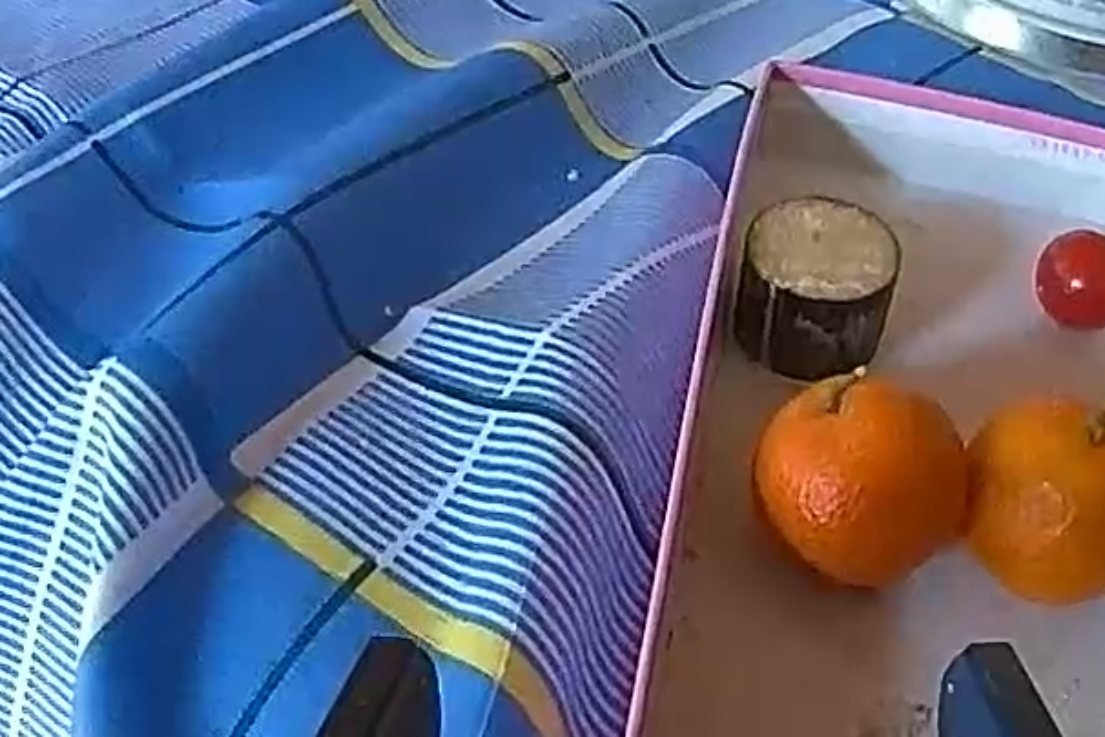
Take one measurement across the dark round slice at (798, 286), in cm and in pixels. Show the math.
Physical size ~ 3.4 cm
Edges: (739, 275), (891, 304)
Size in the image = sqrt((891 - 739)**2 + (304 - 275)**2) = 155 px
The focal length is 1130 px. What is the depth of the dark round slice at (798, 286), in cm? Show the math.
Depth = focal length * physical size / size in the image = 1130 * 3.4 / 155 = 24.8 cm
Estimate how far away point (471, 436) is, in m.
0.23
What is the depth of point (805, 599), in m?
0.21
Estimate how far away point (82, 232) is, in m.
0.26
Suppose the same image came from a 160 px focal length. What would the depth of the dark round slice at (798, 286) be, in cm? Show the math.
Depth = focal length * physical size / size in the image = 160 * 3.4 / 155 = 3.5 cm
